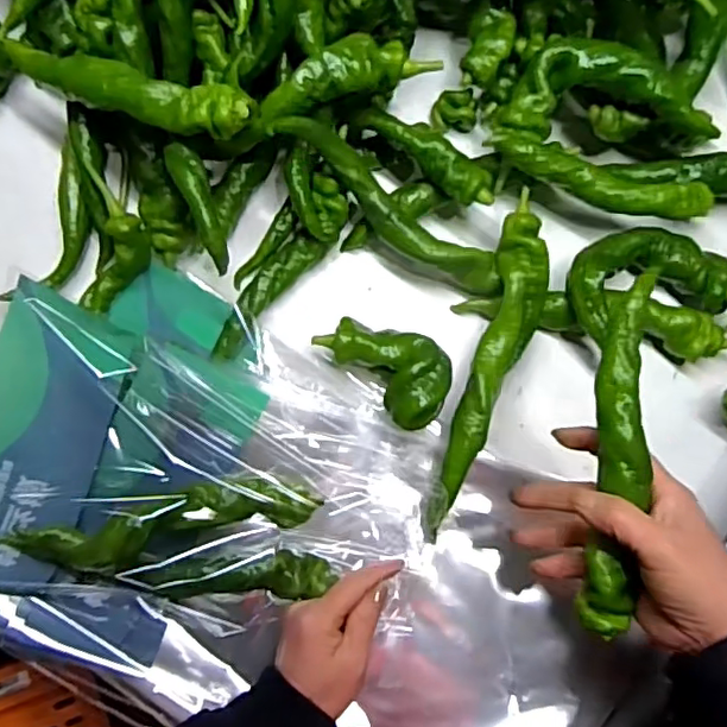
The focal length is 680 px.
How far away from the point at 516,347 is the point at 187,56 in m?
0.33

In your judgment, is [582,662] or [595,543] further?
[582,662]

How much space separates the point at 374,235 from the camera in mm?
570

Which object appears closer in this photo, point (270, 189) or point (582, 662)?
point (582, 662)

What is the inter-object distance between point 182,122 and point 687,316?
41.2 cm

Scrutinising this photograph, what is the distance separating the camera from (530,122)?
54.5 centimetres

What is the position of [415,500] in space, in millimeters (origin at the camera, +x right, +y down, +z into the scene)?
(43, 114, 556)

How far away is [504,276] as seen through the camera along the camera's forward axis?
0.54m

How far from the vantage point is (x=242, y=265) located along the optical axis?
58.5 centimetres

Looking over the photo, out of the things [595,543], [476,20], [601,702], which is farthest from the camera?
[476,20]

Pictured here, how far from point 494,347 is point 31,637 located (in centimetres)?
41.7

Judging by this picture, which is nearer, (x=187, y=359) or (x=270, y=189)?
(x=187, y=359)

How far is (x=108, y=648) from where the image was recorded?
0.52m

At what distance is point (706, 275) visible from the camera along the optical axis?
548 millimetres

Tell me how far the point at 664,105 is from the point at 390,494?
1.217 ft

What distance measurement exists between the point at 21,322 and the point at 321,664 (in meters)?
0.33

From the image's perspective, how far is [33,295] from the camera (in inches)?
20.06

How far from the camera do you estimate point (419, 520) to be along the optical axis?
55.5cm

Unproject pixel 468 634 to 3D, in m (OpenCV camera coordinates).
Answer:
(0.087, 0.225, 0.551)

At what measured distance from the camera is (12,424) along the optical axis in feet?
1.72

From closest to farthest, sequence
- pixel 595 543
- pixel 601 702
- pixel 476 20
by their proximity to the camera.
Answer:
pixel 595 543
pixel 601 702
pixel 476 20

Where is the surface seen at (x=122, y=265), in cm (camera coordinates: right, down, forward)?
(-19.4, -7.8, 56.2)

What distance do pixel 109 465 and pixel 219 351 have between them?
12.3 cm
